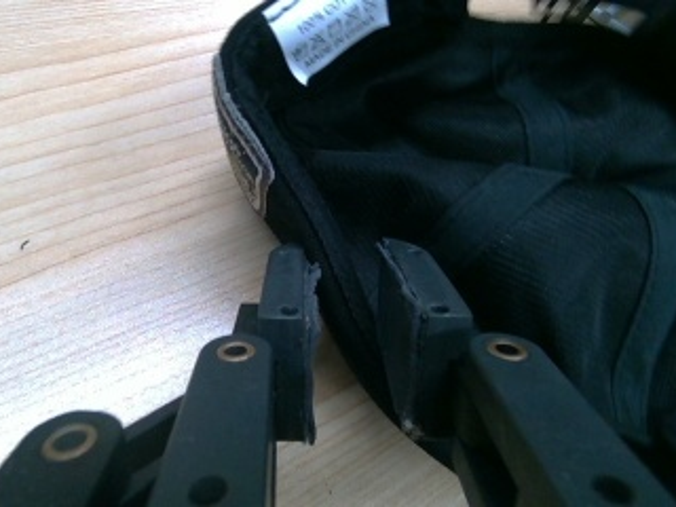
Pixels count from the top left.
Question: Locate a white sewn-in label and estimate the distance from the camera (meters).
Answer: column 326, row 32, 0.101 metres

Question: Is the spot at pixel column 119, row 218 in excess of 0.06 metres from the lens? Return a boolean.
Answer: true

